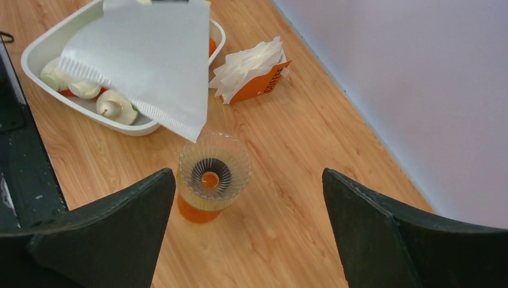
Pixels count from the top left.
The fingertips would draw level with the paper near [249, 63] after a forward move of 0.388 metres.
